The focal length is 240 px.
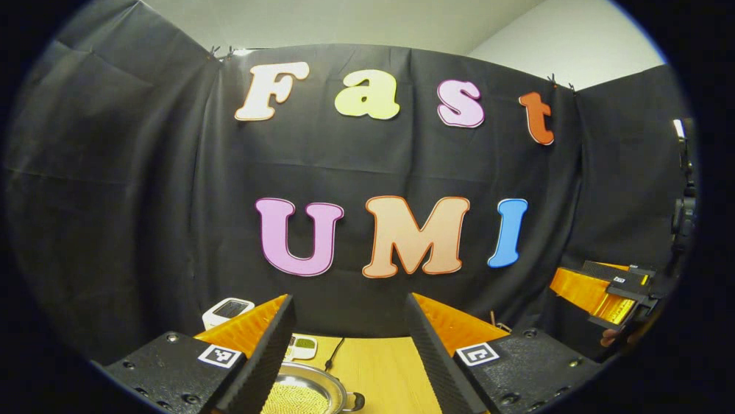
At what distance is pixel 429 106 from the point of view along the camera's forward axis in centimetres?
72.0

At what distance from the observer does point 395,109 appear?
2.361 ft

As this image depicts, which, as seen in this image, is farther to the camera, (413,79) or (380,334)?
(380,334)

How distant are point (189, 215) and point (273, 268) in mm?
398

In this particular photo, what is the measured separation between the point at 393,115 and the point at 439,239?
1.592ft

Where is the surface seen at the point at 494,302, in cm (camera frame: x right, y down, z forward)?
(52.8, 45.3, 79.5)

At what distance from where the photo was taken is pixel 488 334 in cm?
8.5

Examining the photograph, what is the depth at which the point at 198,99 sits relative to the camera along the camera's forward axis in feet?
2.248

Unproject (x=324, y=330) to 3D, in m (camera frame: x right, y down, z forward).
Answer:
(-0.154, 0.539, 0.776)

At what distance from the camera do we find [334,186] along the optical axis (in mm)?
732

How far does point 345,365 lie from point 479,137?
983 millimetres

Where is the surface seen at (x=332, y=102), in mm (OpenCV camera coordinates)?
(-117, -405, 728)

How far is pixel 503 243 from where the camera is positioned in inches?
30.13

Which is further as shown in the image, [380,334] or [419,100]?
[380,334]

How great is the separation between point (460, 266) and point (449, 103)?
2.115 ft

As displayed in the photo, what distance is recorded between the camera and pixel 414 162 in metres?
0.729

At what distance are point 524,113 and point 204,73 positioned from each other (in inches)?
53.88

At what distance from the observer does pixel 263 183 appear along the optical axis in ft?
2.435

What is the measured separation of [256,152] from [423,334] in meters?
0.815

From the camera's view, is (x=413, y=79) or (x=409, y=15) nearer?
(x=413, y=79)

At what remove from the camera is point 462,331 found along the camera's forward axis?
0.301ft
